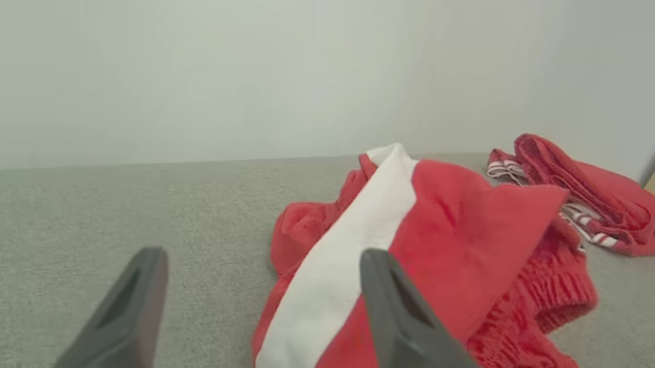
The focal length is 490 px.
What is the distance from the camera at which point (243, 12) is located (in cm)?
57.8

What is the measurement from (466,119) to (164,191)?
0.644 meters

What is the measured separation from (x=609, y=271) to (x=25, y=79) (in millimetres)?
572

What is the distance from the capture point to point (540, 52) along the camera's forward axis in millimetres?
892

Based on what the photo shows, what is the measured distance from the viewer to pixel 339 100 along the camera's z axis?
71.2 centimetres

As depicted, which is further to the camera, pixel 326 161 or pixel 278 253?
pixel 326 161

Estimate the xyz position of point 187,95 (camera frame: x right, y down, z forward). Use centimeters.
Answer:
(-16.9, -10.8, 58.1)

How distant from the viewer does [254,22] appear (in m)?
0.590

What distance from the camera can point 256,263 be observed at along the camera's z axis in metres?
0.287

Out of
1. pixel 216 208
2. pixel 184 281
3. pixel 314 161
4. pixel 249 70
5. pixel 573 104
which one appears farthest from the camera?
pixel 573 104

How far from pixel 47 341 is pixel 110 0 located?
40.9 centimetres

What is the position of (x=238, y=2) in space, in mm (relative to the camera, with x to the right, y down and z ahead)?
(-103, -208, 570)

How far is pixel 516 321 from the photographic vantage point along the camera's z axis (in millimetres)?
209

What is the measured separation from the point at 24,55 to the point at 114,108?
107 mm

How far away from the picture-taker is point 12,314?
199 millimetres

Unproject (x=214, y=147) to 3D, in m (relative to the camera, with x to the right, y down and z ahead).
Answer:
(-0.149, -0.048, 0.630)

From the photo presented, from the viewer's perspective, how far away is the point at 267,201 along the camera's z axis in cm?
36.8

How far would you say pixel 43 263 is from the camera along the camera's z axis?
0.775ft

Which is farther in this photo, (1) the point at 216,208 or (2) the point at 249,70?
(2) the point at 249,70

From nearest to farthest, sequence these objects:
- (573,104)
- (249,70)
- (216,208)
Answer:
(216,208), (249,70), (573,104)

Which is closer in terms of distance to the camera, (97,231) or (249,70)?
(97,231)

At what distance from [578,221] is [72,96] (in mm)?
525

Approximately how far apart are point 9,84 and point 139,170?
0.726 feet
